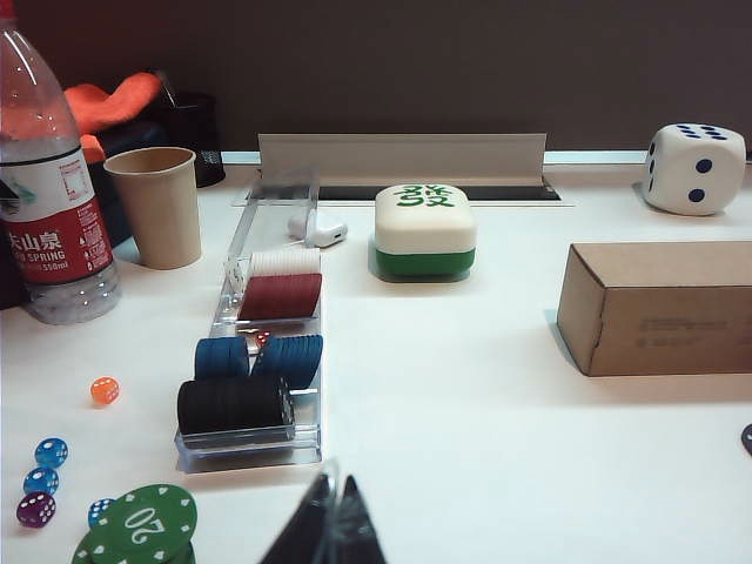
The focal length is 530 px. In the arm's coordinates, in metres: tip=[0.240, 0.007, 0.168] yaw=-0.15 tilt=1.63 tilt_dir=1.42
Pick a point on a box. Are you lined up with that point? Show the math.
Box: at (646, 308)
Going straight down, the gripper lands: below the image
Error right in the image: about 0.164 m
Error up in the image: about 0.221 m
Image right, in the arm's axes = (cos(yaw), sin(yaw)) = (cos(-0.15), sin(-0.15)) = (0.989, -0.149)
Image up, in the arm's axes = (-sin(yaw), cos(yaw)) = (0.149, 0.989)
Move = error right * image right + error up * image up = 0.164 * (0.989, -0.149) + 0.221 * (0.149, 0.989) = (0.195, 0.194) m
Target = tip + move = (0.240, 0.007) + (0.195, 0.194) = (0.435, 0.201) m
Distance to move = sqrt(0.195^2 + 0.194^2) = 0.275 m
Lined up (within 0.02 m)? 0.275 >= 0.02, so no
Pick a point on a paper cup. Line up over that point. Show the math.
Paper cup: at (155, 176)
Going straight down, the gripper lands: below the image
Error right in the image: about -0.182 m
Error up in the image: about 0.359 m
Image right, in the arm's axes = (cos(yaw), sin(yaw)) = (cos(-0.15), sin(-0.15)) = (0.989, -0.149)
Image up, in the arm's axes = (-sin(yaw), cos(yaw)) = (0.149, 0.989)
Move = error right * image right + error up * image up = -0.182 * (0.989, -0.149) + 0.359 * (0.149, 0.989) = (-0.127, 0.382) m
Target = tip + move = (0.240, 0.007) + (-0.127, 0.382) = (0.113, 0.389) m
Distance to move = sqrt((-0.127)^2 + 0.382^2) = 0.403 m
Lined up already (within 0.02 m)? 0.403 >= 0.02, so no
